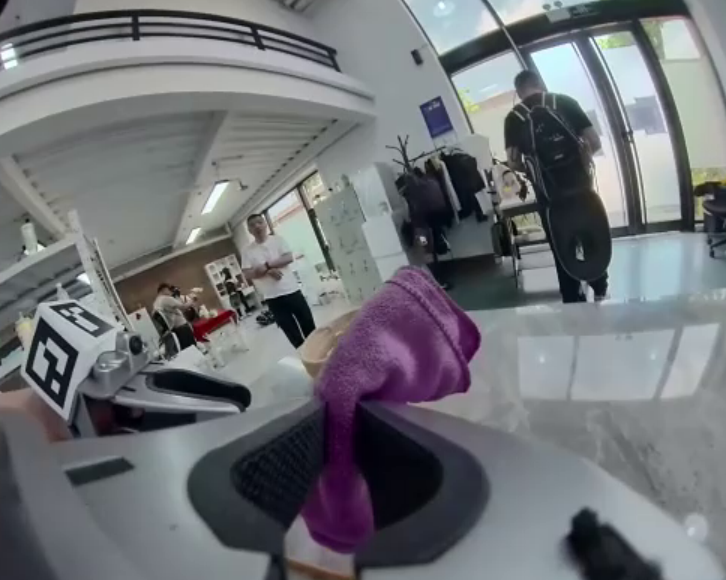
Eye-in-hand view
Question: Which is nearer in depth, the cloth at [383, 355] or the point at [470, 237]?
Answer: cloth at [383, 355]

Question: depth from camera for the point at [351, 102]
Use meters. Just the number.
Answer: 2.28

Question: How far from the camera would you say the point at [369, 204] is in meters? Just the number.
Answer: 2.84

Question: depth of the point at [530, 209]
Use meters. Just the number.
Answer: 1.65

Question: Which one is more distant from the lens: the point at [405, 167] or the point at [329, 337]?
Answer: point at [405, 167]

Question: Please tell me the depth of the point at [437, 158] as seen from the camera. Use meters. Just the number.
Answer: 2.32

